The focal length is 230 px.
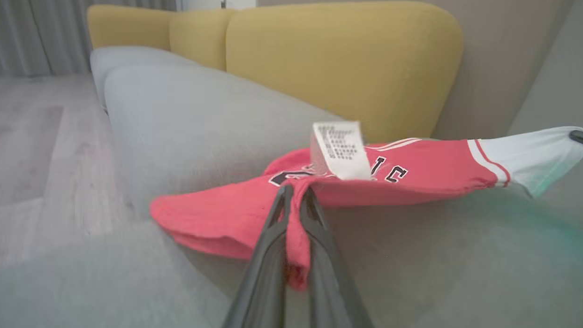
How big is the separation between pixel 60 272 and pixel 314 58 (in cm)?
84.5

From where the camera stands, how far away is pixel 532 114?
776mm

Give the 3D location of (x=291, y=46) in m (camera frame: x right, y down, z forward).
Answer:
(0.001, -0.458, 0.912)

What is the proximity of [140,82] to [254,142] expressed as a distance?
0.59 m

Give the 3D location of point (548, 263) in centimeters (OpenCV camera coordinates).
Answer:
(24.4, 9.4, 19.6)

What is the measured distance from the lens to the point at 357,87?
70.7 cm

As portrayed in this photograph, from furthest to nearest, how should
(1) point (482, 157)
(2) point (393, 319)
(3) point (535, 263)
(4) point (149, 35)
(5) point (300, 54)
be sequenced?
(4) point (149, 35), (5) point (300, 54), (1) point (482, 157), (3) point (535, 263), (2) point (393, 319)

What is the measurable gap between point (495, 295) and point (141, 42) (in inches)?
107.24

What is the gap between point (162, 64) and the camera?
1.15 meters

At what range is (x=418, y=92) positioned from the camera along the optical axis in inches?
24.93

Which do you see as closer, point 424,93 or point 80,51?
point 424,93

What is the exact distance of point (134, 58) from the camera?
1301 mm

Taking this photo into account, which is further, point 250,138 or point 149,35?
point 149,35

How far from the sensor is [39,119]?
1.30 m

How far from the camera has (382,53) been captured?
0.63m

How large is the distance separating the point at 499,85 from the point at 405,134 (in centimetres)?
31.9

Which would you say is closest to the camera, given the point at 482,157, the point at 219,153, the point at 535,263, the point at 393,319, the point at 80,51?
the point at 393,319

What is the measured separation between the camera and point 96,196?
0.77 metres

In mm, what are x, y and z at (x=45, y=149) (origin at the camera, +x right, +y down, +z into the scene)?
(-1115, -66, 1006)

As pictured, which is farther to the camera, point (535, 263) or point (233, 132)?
point (233, 132)

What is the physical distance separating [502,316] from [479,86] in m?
0.80

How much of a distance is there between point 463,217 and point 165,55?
1875 mm

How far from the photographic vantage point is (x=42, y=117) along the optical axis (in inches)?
52.66
